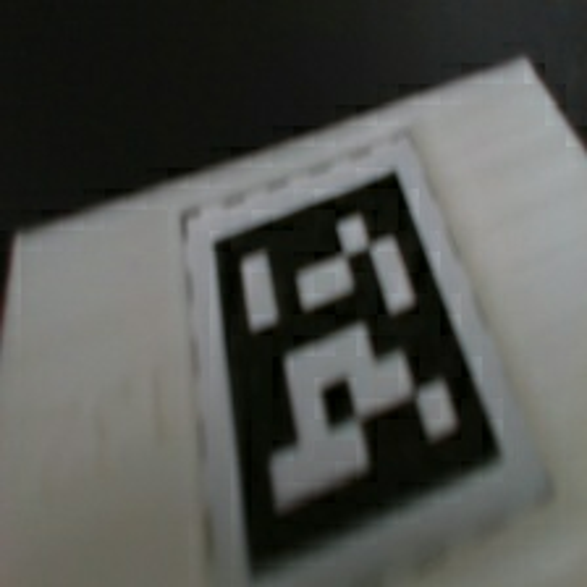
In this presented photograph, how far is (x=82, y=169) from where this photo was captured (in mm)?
138

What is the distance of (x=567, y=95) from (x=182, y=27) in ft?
0.437

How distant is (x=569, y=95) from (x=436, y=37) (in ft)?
0.159

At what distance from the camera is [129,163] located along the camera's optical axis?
5.46 inches

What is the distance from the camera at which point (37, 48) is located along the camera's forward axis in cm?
13.9

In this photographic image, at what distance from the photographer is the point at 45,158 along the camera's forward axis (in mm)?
138

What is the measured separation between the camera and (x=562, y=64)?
144 mm

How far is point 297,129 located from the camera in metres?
0.140

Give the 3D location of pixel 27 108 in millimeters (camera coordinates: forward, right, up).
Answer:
(139, -90, 34)

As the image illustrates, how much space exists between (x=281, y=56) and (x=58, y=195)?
7.9 centimetres

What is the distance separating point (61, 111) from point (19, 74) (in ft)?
0.053

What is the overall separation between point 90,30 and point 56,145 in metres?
0.025

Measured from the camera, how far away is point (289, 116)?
5.52 inches

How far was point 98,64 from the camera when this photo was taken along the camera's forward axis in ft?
0.457

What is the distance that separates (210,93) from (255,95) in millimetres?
15

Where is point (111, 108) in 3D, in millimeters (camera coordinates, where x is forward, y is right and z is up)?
(139, -62, 34)

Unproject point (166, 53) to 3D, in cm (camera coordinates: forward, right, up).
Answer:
(14.0, -4.4, 4.4)

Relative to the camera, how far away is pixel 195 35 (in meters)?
0.140
